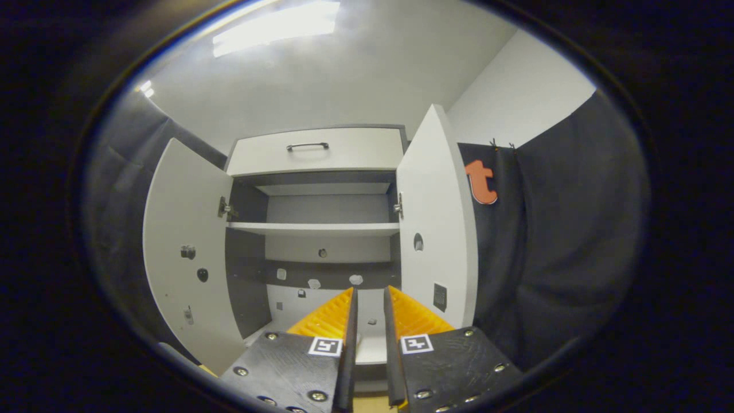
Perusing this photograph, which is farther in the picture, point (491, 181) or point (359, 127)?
point (491, 181)

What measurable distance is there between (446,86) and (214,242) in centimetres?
235.9

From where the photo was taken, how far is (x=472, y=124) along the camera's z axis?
56.22 inches

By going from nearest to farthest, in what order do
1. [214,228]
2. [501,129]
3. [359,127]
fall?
[214,228] → [359,127] → [501,129]

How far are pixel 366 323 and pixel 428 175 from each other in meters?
0.650

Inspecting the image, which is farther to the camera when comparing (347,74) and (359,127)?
(347,74)

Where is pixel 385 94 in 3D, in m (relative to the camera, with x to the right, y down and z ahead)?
(0.182, -1.437, 1.649)

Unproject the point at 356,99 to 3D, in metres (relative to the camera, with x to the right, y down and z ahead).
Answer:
(-0.132, -1.389, 1.705)

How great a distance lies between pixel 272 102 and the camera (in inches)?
59.67

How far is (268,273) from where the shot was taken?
63.5 cm

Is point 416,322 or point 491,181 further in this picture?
point 491,181

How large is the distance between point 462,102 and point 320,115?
5.494 ft

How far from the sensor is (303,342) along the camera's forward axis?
0.062 metres

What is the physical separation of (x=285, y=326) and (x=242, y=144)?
0.781m

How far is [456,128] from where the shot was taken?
1.701 metres

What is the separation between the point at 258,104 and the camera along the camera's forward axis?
4.852 ft

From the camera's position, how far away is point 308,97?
156.8 cm

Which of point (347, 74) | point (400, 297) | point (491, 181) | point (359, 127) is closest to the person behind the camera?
point (400, 297)

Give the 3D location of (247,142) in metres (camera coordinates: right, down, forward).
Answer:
(-0.383, -0.245, 0.461)

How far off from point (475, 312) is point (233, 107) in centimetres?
291.0

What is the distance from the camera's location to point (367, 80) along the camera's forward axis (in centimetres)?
143.7

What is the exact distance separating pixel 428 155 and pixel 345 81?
1.834m

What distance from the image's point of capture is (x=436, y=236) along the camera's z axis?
23.9cm
